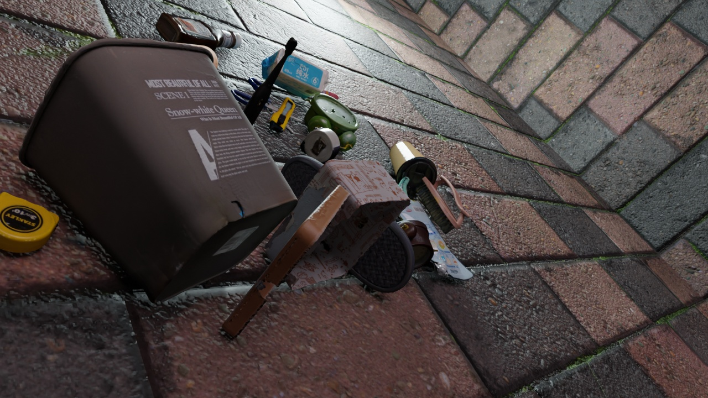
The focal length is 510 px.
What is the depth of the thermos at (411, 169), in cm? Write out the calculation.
Edges: (397, 142), (432, 183)
Real span across the line of sight ≈ 12.3 cm
Apparent span = √((432 − 397)² + (183 − 142)²) = 54 px
Depth = focal length × real span ÷ apparent span = 510 × 12.3 ÷ 54 = 116.2 cm
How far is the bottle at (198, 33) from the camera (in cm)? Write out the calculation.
Edges: (155, 24), (241, 43)
Real span across the line of sight ≈ 18.1 cm
Apparent span = √((241 − 155)² + (43 − 24)²) = 88 px
Depth = focal length × real span ÷ apparent span = 510 × 18.1 ÷ 88 = 104.9 cm
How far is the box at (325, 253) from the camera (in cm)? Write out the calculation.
Edges: (382, 166), (227, 336)
Real span across the line of sight ≈ 28.8 cm
Apparent span = √((382 − 227)² + (336 − 166)²) = 230 px
Depth = focal length × real span ÷ apparent span = 510 × 28.8 ÷ 230 = 63.9 cm
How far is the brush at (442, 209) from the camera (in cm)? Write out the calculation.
Edges: (425, 177), (458, 228)
Real span across the line of sight ≈ 12.6 cm
Apparent span = √((458 − 425)² + (228 − 177)²) = 61 px
Depth = focal length × real span ÷ apparent span = 510 × 12.6 ÷ 61 = 105.3 cm
